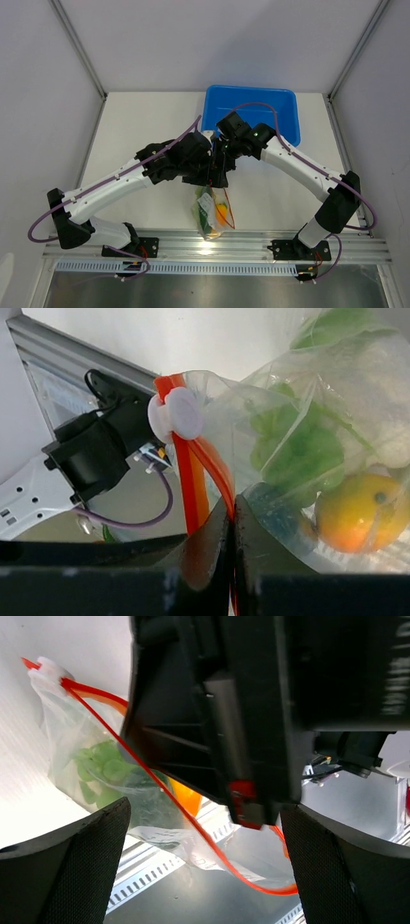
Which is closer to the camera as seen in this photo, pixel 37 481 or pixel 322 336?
pixel 322 336

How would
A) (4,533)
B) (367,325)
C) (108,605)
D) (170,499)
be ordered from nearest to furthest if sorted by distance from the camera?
(108,605) < (367,325) < (4,533) < (170,499)

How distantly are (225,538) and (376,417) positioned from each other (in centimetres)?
20.5

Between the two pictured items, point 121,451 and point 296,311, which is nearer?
point 296,311

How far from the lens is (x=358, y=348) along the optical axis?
0.270 meters

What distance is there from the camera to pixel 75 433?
42.2 cm

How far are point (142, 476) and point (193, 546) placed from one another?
1.750 feet

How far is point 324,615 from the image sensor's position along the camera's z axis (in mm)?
31

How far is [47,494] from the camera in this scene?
405mm

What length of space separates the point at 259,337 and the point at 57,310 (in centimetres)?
31.3

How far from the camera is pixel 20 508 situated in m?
0.397

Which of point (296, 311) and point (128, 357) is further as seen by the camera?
point (128, 357)

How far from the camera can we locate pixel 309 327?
29.6 cm

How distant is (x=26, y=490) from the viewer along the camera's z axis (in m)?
0.400

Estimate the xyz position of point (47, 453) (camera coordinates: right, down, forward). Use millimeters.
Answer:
(-175, -10, 402)

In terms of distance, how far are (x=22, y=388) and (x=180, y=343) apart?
1.317 ft

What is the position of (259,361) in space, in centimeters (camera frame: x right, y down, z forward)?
(5.1, -10.0, 35.3)

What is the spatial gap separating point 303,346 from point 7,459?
618 millimetres

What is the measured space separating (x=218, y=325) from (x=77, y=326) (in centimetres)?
23.6

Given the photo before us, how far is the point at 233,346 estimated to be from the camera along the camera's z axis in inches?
14.24

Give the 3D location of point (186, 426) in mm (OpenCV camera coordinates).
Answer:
(-7, -12, 118)

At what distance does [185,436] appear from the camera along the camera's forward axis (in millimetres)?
117

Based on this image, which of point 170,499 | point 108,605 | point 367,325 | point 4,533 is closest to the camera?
point 108,605
